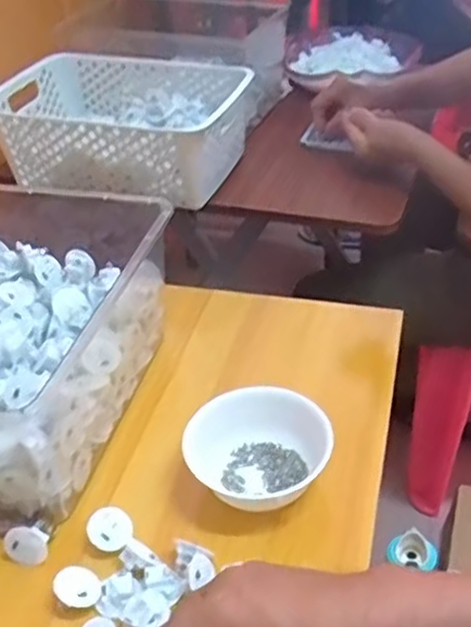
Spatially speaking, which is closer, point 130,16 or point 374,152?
point 374,152

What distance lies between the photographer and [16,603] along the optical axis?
49.4 centimetres

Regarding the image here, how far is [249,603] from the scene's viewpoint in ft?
1.24

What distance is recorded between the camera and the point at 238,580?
15.88 inches

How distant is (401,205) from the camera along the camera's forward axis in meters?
0.83

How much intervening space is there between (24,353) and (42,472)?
0.513ft

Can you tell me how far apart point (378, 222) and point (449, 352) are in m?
0.24

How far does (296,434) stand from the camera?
0.56 metres

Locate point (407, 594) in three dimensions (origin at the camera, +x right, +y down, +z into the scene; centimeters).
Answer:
(9.5, 15.6, 36.4)

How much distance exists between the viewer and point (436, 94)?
933mm

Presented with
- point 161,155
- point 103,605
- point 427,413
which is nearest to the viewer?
point 103,605

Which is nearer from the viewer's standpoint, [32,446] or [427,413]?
[32,446]

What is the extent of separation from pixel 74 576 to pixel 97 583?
0.054 ft

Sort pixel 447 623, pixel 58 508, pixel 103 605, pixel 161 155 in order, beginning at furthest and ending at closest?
pixel 161 155 > pixel 58 508 > pixel 103 605 > pixel 447 623

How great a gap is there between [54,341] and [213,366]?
0.21 m

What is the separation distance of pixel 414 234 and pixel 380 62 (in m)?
0.29

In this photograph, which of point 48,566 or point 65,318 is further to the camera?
point 65,318

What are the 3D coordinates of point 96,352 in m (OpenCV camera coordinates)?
(-0.118, 0.034, 0.594)

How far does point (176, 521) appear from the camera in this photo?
0.53 meters

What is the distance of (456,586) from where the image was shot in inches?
14.44

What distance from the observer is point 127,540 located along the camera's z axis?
0.51 m

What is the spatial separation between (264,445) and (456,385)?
0.48 meters

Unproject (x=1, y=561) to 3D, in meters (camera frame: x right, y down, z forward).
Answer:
(-0.175, 0.186, 0.518)
